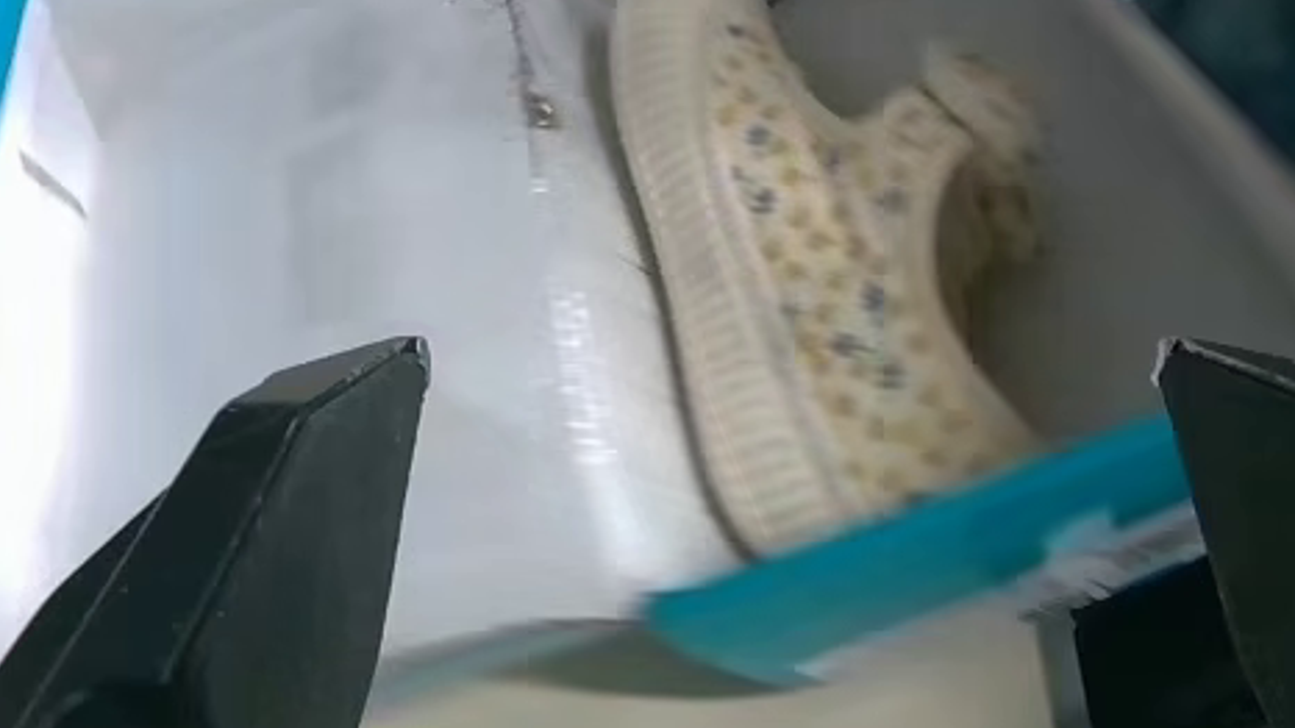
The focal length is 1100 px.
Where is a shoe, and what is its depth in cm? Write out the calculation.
Location: (821, 237)
Endpoints: (658, 266), (1028, 177)
Span in pixels = √((1028 − 658)² + (266 − 177)²) = 381 px
Actual span ≈ 7.8 cm
Depth = focal length × actual span / span in pixels = 1100 × 7.8 / 381 = 22.5 cm
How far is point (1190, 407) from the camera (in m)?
0.096
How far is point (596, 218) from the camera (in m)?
0.206
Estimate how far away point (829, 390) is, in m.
0.193
